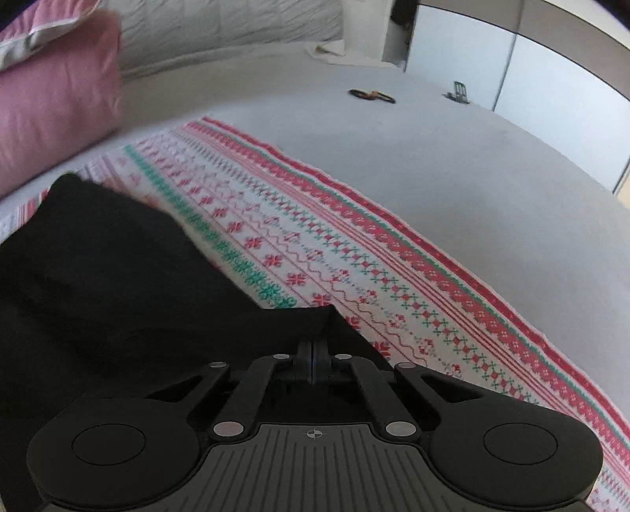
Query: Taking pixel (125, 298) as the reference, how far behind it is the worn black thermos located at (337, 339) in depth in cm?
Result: can't see any worn black thermos
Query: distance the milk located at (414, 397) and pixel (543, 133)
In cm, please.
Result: not in the image
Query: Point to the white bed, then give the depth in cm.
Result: (453, 165), 38.0 centimeters
